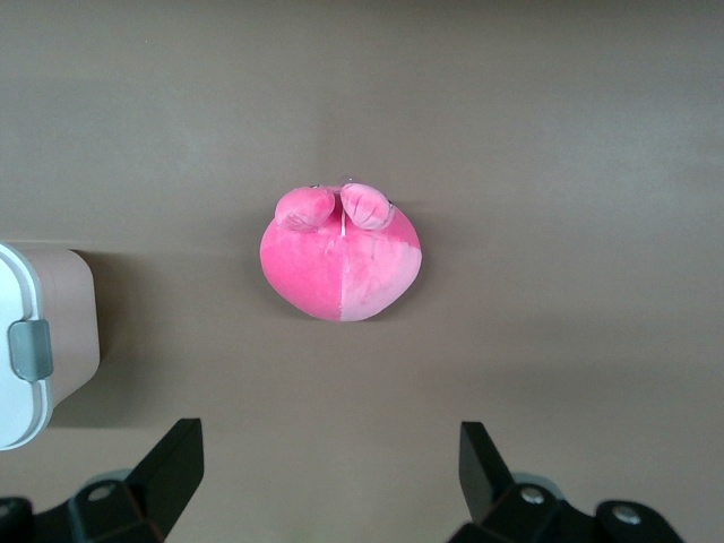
- For my lab report, what is the width of the toy?
[a] 186 millimetres
[b] 44 millimetres
[c] 380 millimetres
[d] 91 millimetres
- a
- Please determine how far apart the toy located at x=343, y=255 and the box located at x=62, y=306 are.
[a] 237 millimetres
[b] 343 millimetres
- b
- camera to the box distance pls
[a] 277 millimetres
[b] 510 millimetres
- b
